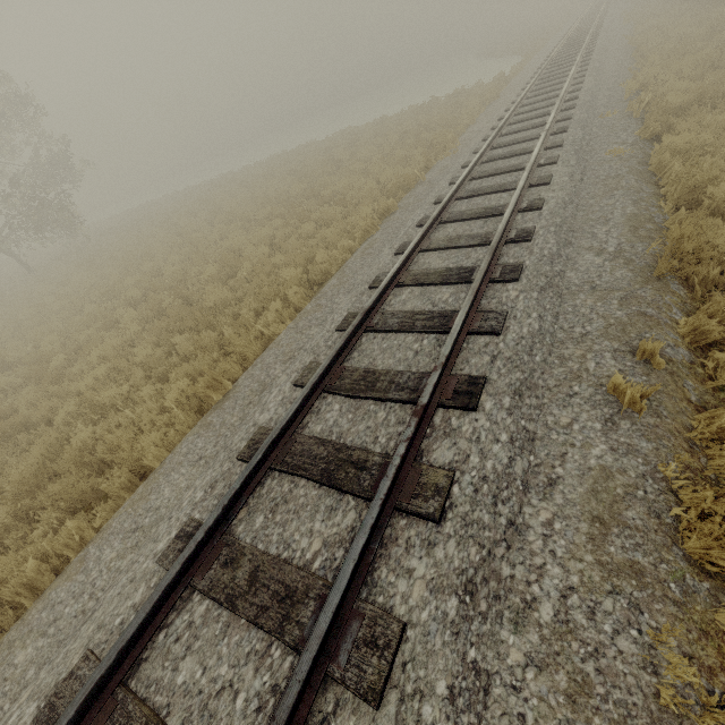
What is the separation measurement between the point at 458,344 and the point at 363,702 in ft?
11.2

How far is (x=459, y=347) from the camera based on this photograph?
442 centimetres

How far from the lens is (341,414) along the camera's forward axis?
432 centimetres

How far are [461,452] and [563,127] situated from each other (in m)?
10.6

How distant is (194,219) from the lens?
20.5m

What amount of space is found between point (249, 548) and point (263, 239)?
33.6ft

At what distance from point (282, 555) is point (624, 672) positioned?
2503 millimetres

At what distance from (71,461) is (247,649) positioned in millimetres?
5000

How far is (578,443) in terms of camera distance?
129 inches

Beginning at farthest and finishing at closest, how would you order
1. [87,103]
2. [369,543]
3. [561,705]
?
[87,103] → [369,543] → [561,705]

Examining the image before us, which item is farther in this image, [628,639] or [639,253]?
[639,253]

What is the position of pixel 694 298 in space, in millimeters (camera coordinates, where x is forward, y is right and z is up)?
(4668, 4281, 824)

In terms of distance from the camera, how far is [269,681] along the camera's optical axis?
254cm

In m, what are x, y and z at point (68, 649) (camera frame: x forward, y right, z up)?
(3.23, -2.62, -2.56)

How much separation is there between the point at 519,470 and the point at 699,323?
2777 mm

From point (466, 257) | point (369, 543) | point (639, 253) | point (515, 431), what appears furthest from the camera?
point (466, 257)

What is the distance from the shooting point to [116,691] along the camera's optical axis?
2.76 meters

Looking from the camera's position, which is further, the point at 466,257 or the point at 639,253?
the point at 466,257

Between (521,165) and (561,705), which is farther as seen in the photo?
(521,165)

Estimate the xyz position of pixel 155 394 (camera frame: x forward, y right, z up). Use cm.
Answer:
(709, -404, -63)

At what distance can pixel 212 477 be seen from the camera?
4.24 meters

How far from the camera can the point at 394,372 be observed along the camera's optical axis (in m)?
4.49
